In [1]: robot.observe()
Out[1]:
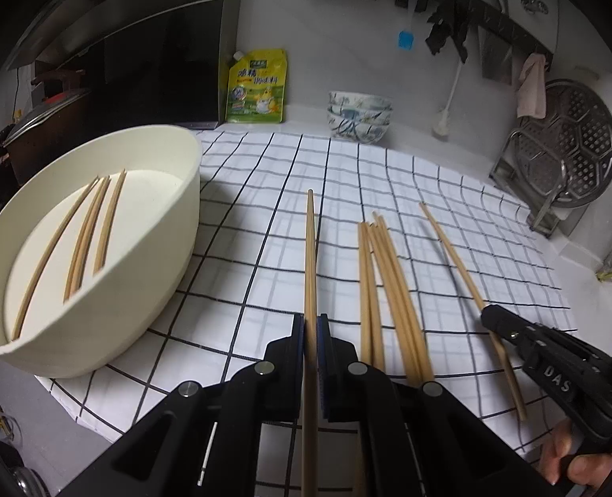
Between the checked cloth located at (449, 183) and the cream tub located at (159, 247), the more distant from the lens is the checked cloth.
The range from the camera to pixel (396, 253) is 23 cm.
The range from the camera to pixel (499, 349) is 14 cm.
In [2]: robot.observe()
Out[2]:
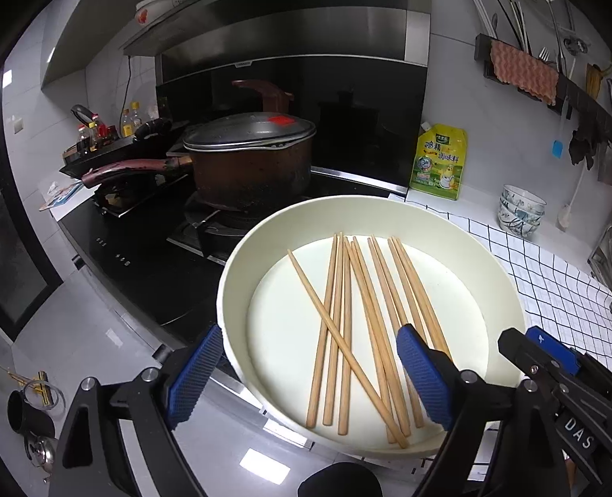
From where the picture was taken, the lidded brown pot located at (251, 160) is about 27 cm away.
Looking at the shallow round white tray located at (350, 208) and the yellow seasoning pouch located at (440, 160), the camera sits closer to the shallow round white tray.
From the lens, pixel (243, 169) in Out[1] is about 31 cm away.
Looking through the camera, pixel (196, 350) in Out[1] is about 14 cm away.
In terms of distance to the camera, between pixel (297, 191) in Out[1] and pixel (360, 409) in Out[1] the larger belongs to pixel (297, 191) in Out[1].
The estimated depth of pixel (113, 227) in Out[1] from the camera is 18 cm.
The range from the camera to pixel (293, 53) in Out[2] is 43 cm.
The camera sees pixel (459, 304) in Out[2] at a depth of 24 cm.
